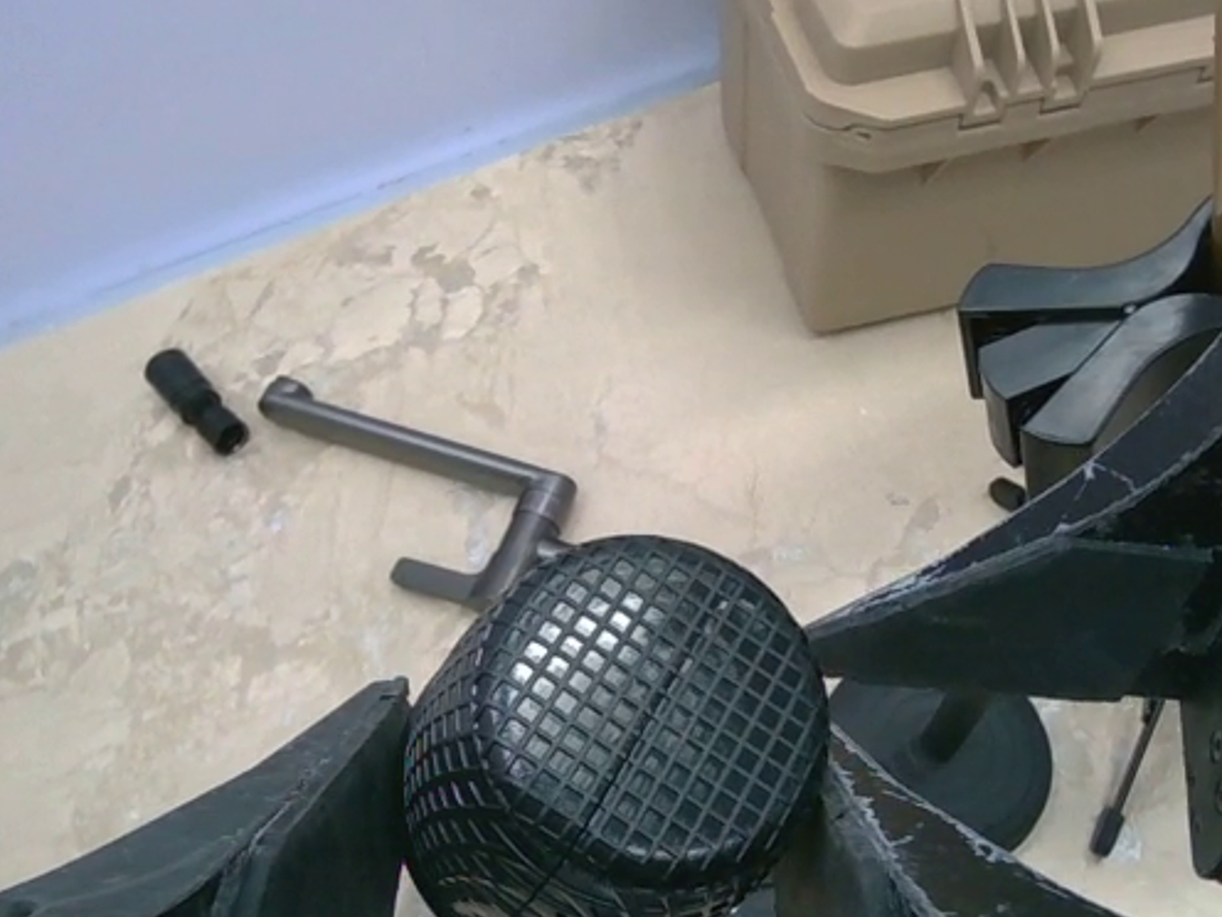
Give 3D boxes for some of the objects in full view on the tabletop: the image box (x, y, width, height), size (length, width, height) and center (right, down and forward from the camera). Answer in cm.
- small black cylinder: [145, 350, 104, 106], [7.2, 2.6, 2.5], [-23.8, -2.9, 62.6] cm

